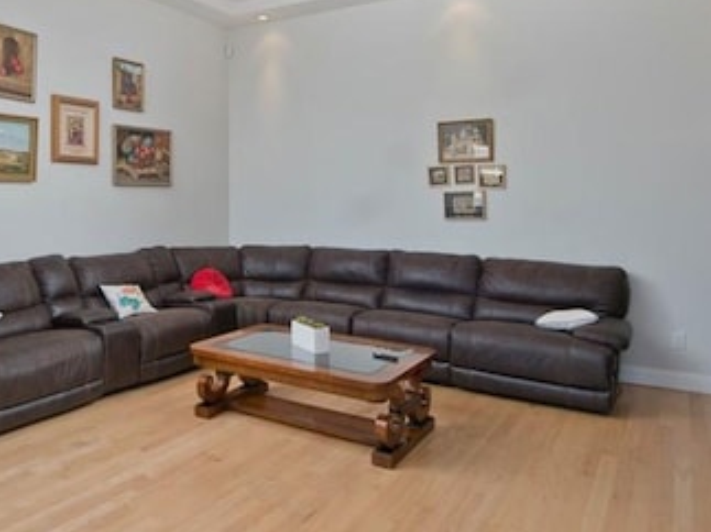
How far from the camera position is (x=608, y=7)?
4.73 meters

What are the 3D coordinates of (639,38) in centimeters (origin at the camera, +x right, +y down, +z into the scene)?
(195, -161, 467)

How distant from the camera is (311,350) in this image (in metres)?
3.63

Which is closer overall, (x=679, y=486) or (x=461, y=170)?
(x=679, y=486)

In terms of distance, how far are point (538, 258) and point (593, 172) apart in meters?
0.75

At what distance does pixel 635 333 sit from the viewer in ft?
15.9

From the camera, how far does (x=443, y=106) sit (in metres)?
5.33

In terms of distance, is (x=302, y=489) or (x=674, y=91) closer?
(x=302, y=489)

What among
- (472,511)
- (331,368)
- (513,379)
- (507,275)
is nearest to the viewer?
(472,511)

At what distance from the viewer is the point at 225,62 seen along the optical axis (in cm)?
624

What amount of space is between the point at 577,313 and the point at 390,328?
1.22 meters

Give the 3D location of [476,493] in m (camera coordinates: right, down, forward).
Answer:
(0.52, 1.01, 2.94)

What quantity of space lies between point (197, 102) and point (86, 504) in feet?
13.9

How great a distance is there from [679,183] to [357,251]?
242 cm

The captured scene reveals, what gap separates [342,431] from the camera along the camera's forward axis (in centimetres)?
342

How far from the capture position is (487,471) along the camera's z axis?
3.17m

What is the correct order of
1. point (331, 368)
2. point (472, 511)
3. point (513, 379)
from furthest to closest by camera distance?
point (513, 379), point (331, 368), point (472, 511)

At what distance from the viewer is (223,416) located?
12.2 feet

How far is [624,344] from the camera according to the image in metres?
4.17

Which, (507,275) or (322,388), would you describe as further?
(507,275)

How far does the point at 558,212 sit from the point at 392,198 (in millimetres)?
1360

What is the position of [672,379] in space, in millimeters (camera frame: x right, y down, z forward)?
(2151, 775, 4733)

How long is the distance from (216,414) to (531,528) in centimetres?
186
